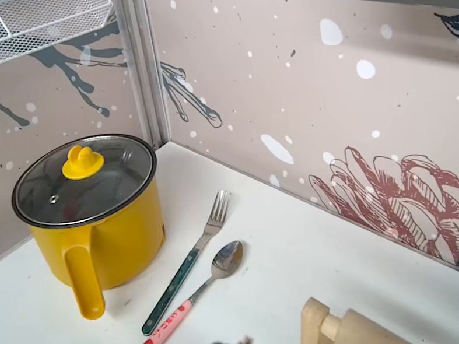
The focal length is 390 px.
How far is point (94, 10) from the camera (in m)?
0.513
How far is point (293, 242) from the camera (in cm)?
53.8
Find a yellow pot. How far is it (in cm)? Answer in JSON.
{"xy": [83, 195], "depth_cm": 44.7}
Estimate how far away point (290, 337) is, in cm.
43.3
